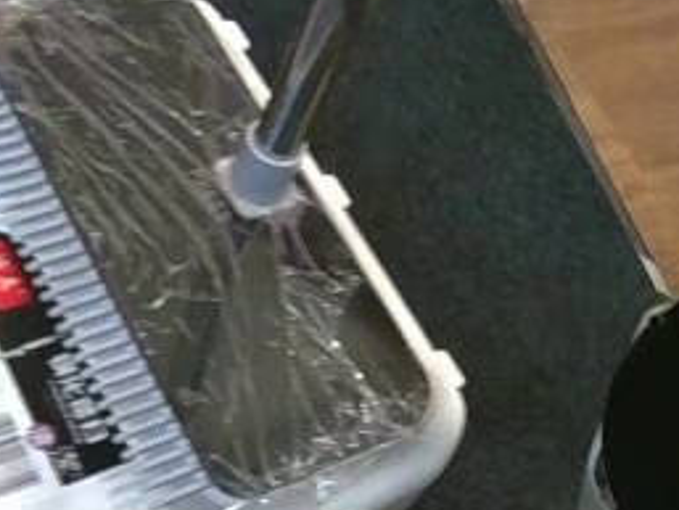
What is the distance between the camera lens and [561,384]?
1.982ft

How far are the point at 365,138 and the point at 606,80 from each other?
0.227m

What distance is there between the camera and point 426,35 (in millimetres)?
689

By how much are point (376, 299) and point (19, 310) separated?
14.5 cm

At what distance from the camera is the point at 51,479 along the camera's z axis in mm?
401

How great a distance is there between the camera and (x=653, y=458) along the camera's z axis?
0.927 ft

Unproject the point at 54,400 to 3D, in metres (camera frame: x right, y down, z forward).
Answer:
(-0.113, 0.057, 0.414)

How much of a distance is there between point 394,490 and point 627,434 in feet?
0.370

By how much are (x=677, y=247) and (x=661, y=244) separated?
16 mm

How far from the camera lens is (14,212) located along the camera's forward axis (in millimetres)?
443

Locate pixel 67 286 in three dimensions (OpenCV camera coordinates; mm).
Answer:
(-110, 13, 430)

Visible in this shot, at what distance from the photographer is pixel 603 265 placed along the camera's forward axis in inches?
26.43

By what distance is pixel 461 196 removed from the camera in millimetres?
636

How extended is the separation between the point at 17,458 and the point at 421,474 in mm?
155

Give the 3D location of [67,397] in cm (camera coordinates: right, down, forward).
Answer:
(-10.8, 5.6, 41.5)

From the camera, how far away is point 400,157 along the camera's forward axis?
628 millimetres

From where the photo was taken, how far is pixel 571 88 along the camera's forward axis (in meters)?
0.744
